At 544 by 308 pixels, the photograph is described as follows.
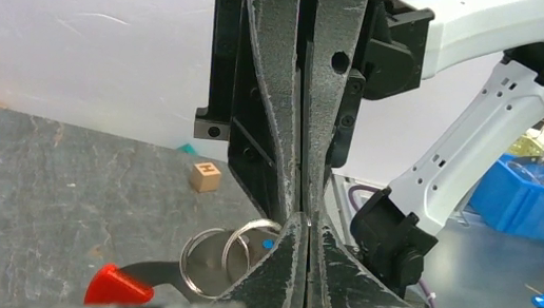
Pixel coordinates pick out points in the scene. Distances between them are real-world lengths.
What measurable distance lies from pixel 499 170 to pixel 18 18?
32.74 inches

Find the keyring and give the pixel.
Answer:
(225,266)

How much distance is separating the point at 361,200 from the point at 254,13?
2.111 feet

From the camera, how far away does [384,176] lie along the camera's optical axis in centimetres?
84.0

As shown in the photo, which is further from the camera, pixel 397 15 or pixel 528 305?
pixel 528 305

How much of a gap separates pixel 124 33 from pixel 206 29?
12.0 cm

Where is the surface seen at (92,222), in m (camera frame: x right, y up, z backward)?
(-0.209, -0.080, -0.555)

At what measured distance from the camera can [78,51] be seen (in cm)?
71.6

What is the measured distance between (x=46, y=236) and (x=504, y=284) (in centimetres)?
64.3

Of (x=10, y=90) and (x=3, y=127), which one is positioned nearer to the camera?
(x=3, y=127)

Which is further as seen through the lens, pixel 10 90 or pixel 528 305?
pixel 10 90

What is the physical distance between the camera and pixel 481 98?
0.46 metres

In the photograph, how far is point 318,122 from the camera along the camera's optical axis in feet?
0.57

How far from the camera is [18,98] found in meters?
0.75

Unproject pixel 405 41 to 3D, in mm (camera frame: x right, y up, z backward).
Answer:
(91, 76, -303)

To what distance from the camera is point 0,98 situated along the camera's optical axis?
75.1 centimetres

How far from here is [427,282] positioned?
0.64 metres

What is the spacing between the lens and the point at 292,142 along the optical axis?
0.558 ft
